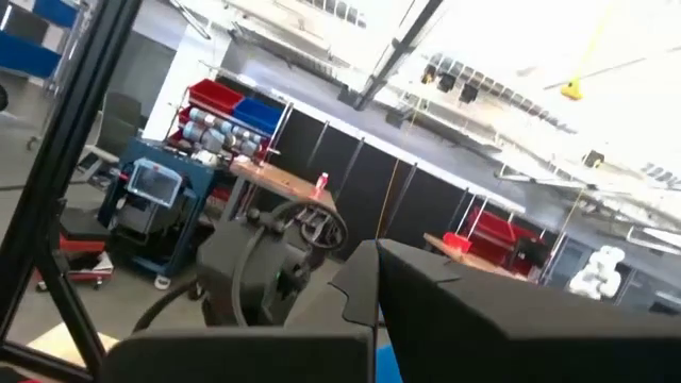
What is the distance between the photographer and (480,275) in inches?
2.67

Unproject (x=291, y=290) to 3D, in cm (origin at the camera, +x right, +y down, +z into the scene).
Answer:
(-4.7, 9.0, 32.0)

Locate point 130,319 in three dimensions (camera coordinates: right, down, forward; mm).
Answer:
(-1174, 699, 1894)

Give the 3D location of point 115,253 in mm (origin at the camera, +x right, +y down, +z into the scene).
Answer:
(-1554, 412, 2344)

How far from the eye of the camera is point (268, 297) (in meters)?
0.27

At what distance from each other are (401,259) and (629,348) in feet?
0.17

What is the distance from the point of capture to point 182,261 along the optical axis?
248.9cm

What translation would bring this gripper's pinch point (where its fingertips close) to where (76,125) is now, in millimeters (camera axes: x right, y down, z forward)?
(-369, -111, 351)

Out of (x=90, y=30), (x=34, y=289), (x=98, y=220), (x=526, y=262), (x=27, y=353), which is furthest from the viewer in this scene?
(x=526, y=262)

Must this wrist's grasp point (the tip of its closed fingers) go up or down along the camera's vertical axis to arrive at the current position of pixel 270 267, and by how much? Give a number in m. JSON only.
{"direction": "down", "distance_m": 0.039}

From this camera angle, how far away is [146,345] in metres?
0.04

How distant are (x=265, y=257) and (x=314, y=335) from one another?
24.4 cm

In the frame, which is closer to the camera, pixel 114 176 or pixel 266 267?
pixel 266 267

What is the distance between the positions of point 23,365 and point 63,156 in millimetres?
345

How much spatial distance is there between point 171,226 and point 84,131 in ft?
7.65

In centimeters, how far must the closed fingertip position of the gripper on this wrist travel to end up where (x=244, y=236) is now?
18.8

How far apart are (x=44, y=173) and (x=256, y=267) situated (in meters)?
0.40

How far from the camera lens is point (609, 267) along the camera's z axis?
2.69 meters

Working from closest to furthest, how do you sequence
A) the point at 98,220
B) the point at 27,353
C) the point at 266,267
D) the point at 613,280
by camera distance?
the point at 266,267
the point at 27,353
the point at 98,220
the point at 613,280

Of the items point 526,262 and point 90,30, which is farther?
point 526,262

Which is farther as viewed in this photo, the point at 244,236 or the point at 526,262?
the point at 526,262

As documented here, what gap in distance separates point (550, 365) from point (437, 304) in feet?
0.10

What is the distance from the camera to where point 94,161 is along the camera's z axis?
2.48 m

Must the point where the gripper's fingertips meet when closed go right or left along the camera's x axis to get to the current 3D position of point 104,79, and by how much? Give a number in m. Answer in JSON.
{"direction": "left", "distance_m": 0.331}

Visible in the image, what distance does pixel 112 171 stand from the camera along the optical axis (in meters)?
2.24

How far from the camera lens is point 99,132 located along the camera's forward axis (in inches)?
97.57

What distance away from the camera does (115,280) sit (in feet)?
7.11
